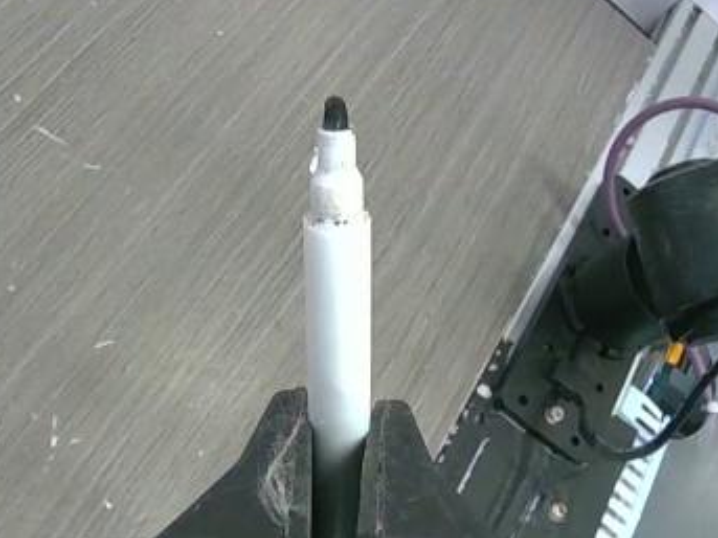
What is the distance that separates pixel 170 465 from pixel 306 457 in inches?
11.74

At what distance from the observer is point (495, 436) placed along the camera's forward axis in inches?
18.20

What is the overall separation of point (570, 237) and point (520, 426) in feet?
0.459

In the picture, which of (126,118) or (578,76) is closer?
(126,118)

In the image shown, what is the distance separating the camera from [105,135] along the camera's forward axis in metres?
0.433

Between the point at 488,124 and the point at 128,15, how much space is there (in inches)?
9.21

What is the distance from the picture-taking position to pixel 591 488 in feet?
1.554

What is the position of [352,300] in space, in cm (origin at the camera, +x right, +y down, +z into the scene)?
(-0.1, 0.4, 11.1)

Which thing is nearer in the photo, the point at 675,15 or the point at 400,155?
the point at 400,155

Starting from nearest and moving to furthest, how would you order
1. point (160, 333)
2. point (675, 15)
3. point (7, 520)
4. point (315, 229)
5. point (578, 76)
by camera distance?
point (315, 229) → point (7, 520) → point (160, 333) → point (578, 76) → point (675, 15)

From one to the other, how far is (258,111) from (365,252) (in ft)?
1.252

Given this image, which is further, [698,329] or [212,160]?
[212,160]

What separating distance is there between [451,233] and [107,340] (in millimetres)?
215

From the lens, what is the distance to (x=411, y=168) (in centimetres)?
50.7

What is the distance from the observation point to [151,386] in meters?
0.395

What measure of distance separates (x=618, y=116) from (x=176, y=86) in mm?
321

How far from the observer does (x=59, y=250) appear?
0.401 m

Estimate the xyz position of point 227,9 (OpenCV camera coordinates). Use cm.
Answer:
(-7.9, -15.3, 49.3)

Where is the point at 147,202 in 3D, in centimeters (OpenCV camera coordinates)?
(-11.0, -3.5, 42.9)

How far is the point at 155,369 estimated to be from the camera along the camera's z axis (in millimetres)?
399

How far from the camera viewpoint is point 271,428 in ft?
0.392

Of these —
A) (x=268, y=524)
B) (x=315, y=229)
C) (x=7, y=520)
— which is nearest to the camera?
(x=268, y=524)

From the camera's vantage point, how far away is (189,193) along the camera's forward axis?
1.446 feet
